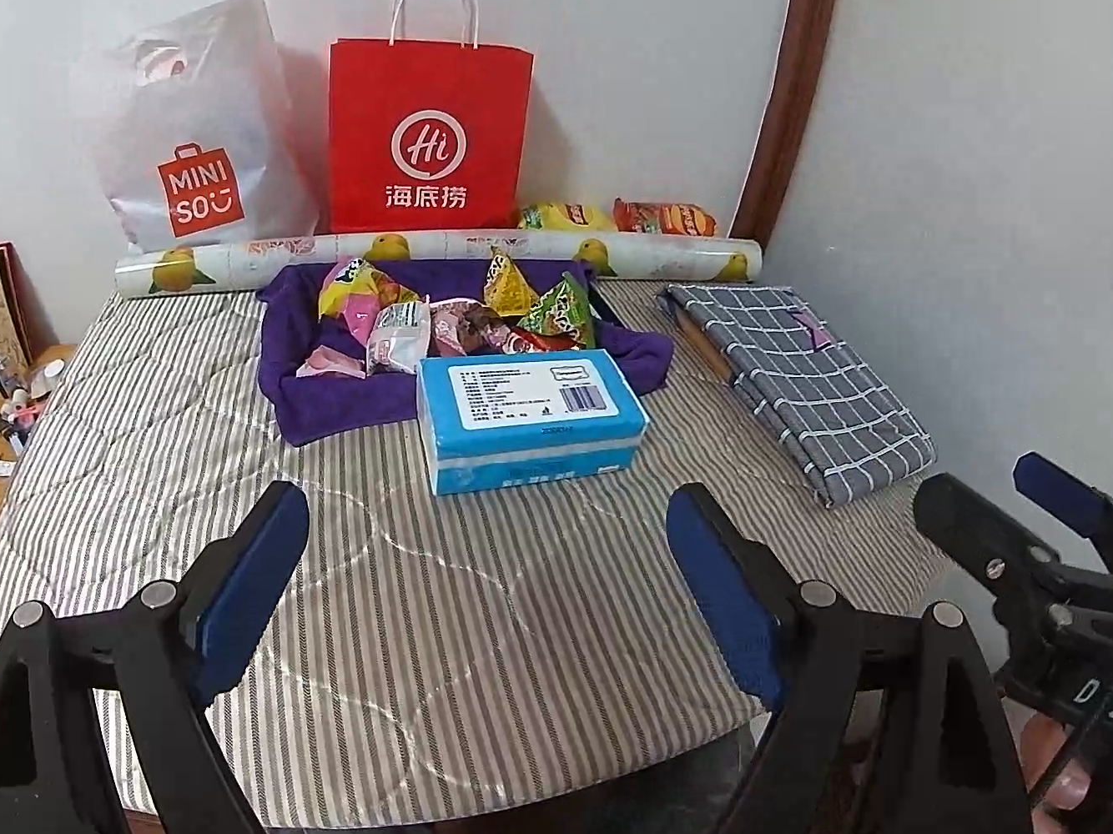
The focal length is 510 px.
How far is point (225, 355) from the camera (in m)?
0.446
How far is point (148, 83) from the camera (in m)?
0.381
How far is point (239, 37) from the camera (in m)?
0.395
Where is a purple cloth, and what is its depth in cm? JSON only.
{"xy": [313, 409], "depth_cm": 37.7}
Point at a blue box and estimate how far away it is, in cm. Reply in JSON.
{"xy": [498, 419], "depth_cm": 33.8}
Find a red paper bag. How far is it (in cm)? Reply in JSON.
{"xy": [424, 118], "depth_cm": 52.4}
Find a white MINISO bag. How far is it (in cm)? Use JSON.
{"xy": [183, 107], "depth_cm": 41.2}
